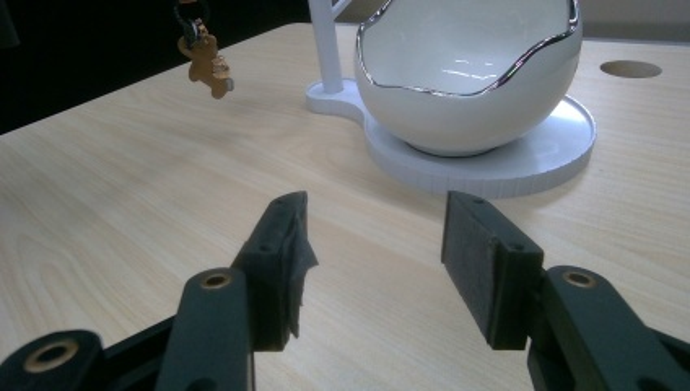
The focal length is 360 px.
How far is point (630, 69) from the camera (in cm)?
33.8
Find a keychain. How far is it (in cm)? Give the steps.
Position in the image: (197, 44)
Edges: (185, 53), (216, 43)
Span in pixels = sqrt((216 - 185)**2 + (53 - 43)**2) = 33 px
Physical span ~ 2.9 cm
Distance = focal length * physical span / span in pixels = 360 * 2.9 / 33 = 31.6 cm
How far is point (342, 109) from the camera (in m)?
0.332
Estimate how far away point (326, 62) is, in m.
0.333
